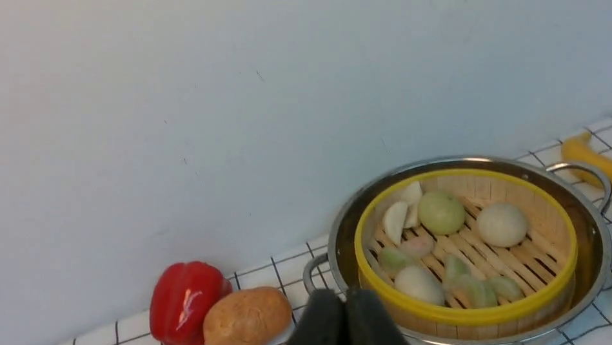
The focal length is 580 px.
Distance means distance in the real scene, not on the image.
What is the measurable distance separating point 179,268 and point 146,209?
7.2cm

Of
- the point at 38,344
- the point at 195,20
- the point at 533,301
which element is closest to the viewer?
the point at 533,301

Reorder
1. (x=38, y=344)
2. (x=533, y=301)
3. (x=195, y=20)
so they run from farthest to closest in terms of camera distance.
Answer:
(x=38, y=344) → (x=195, y=20) → (x=533, y=301)

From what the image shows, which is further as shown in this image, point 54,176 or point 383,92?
point 383,92

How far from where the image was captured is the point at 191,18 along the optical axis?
0.544 m

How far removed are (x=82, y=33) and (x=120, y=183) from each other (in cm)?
15.5

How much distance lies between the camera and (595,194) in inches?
27.94

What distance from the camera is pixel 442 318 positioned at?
0.501m

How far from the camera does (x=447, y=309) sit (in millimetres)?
500

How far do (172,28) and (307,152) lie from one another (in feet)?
0.673

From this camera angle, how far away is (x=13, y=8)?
1.605 ft

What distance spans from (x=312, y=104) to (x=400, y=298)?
23.4 centimetres

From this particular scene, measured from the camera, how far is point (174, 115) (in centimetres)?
58.6

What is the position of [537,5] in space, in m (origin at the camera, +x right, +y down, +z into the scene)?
(0.271, -0.195, 0.680)

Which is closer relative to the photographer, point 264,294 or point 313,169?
point 264,294

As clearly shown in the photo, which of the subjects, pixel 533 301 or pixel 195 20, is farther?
pixel 195 20

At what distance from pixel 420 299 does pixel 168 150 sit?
11.47 inches

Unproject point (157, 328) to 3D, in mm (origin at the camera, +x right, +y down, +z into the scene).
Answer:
(-152, 160, 602)

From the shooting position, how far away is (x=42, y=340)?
2.166 ft

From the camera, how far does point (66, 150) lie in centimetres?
56.3

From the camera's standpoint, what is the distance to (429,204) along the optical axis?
0.642m

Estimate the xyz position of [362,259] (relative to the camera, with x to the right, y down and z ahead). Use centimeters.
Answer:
(5.5, 8.4, 55.8)

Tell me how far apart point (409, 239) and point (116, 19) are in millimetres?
367
